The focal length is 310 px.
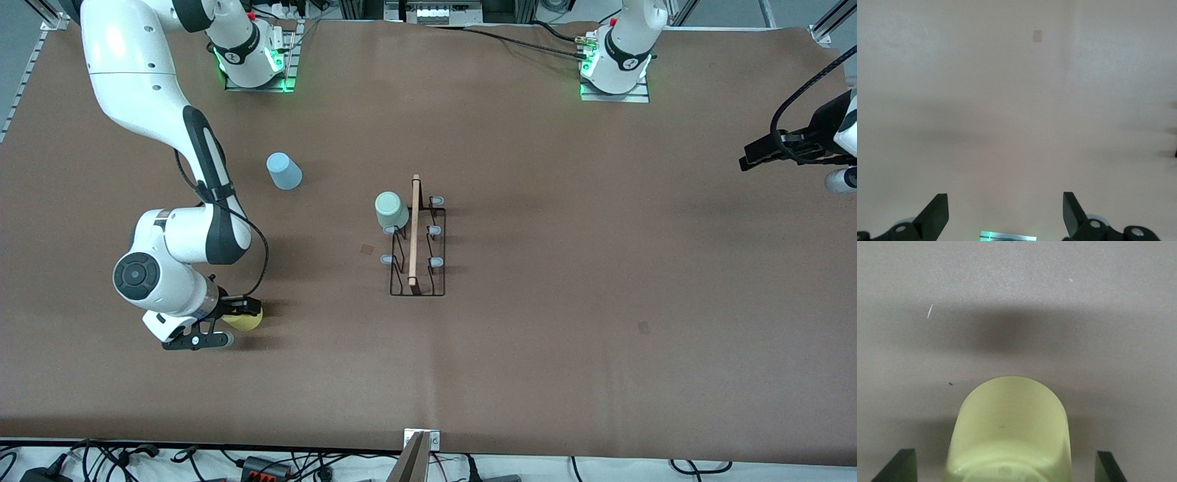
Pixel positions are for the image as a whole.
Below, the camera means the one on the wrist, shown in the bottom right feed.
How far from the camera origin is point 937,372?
203mm

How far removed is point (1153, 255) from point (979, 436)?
153 mm

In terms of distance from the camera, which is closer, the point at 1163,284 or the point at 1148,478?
the point at 1163,284

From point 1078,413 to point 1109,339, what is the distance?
2.12 inches

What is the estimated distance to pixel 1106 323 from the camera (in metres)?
0.195

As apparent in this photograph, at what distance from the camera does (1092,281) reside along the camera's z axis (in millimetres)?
191

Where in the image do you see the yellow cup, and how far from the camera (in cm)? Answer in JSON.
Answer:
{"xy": [1006, 472], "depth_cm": 12.4}

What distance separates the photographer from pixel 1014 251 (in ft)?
0.619

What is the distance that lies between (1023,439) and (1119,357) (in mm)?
101

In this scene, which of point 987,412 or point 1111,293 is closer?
point 987,412

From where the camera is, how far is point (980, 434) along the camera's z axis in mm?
136

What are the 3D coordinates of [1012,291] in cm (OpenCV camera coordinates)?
(-0.3, -4.5, 19.3)

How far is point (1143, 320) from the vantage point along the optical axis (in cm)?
19.4

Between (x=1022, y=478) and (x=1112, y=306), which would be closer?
(x=1022, y=478)

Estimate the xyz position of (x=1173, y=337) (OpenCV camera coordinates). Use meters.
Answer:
(0.104, -0.016, 0.196)

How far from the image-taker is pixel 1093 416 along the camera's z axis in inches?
8.13

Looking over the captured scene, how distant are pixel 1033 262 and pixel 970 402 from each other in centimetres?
9.5

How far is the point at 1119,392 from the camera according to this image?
8.00 inches
